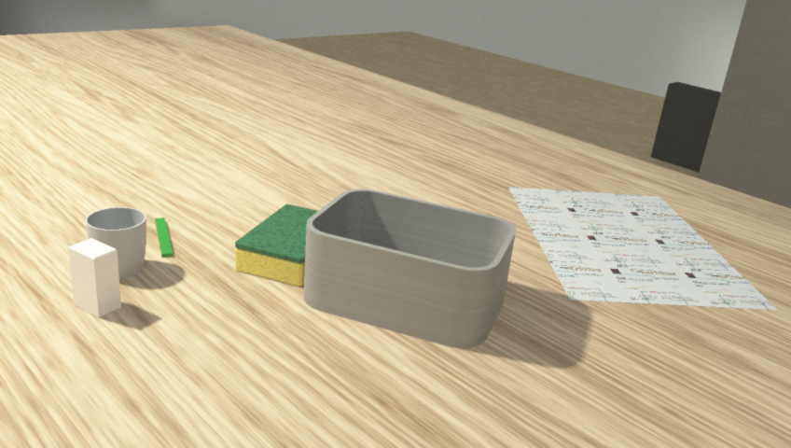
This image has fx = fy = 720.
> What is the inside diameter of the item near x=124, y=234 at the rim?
1.9 in
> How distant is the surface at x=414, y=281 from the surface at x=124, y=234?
10.2 in
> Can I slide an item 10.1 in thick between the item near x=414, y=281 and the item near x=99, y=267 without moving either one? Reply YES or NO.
NO
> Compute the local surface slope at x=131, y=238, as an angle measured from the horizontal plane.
88°
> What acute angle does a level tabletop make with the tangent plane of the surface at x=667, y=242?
0°
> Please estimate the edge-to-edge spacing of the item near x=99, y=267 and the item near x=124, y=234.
1.0 in
